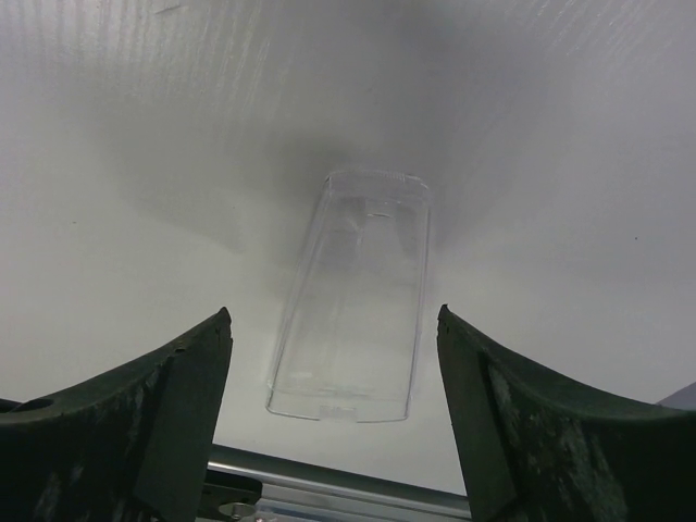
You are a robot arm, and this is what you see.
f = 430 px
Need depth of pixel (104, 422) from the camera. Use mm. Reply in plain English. Roughly 71 millimetres.
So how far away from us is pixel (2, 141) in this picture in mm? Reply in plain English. That's 137 millimetres.
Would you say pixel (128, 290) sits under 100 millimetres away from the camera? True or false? False
